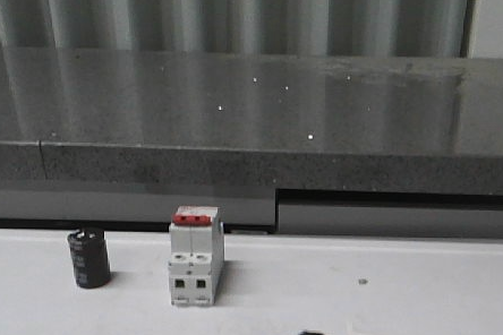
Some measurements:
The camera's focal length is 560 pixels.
* **the short black cylindrical capacitor len:** 5 cm
